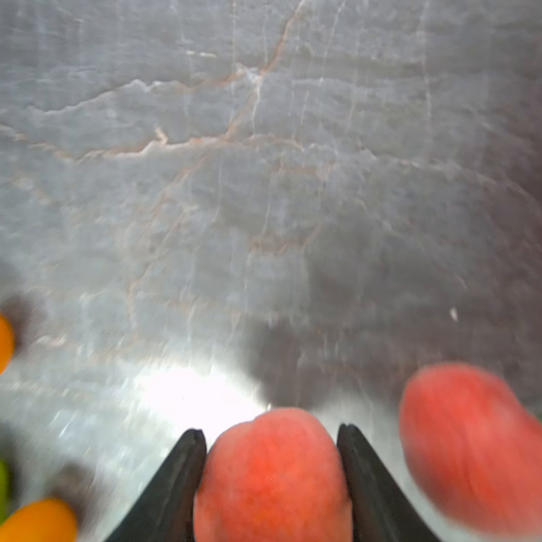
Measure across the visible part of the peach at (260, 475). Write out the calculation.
True span ≈ 3.6 cm
Opposite edges: (203, 475), (343, 475)
Apparent span = 343 - 203 = 140 px
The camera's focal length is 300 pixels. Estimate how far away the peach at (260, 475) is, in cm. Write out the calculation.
Depth = focal length * true span / apparent span = 300 * 3.6 / 140 = 7.7 cm
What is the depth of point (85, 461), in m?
0.14
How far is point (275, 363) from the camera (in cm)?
11.7
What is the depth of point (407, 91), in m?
0.10
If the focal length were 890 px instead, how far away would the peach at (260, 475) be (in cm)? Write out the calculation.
Depth = focal length * true span / apparent span = 890 * 3.6 / 140 = 22.9 cm
